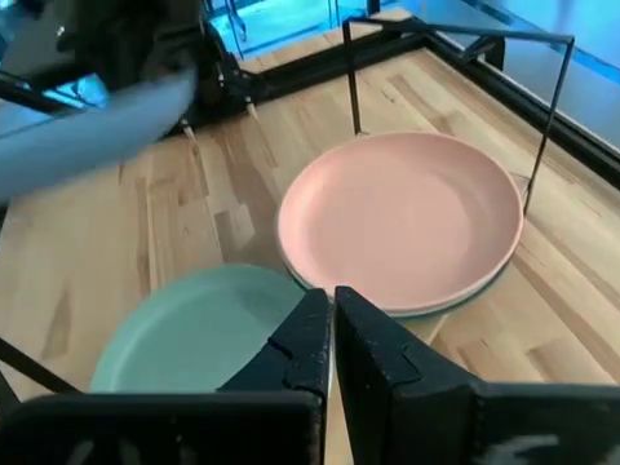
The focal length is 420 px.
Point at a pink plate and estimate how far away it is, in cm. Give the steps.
Pixel: (401, 213)
Opposite edges: (293, 182), (511, 255)
Apparent size = sqrt((511 - 293)^2 + (255 - 182)^2) = 230 px
Physical size ≈ 18.0 cm
Distance = focal length * physical size / apparent size = 420 * 18.0 / 230 = 32.9 cm
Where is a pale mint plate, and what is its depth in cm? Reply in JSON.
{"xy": [196, 330], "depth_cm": 35.7}
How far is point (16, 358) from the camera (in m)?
0.28
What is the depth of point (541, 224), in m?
0.41
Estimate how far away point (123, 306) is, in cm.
46.3
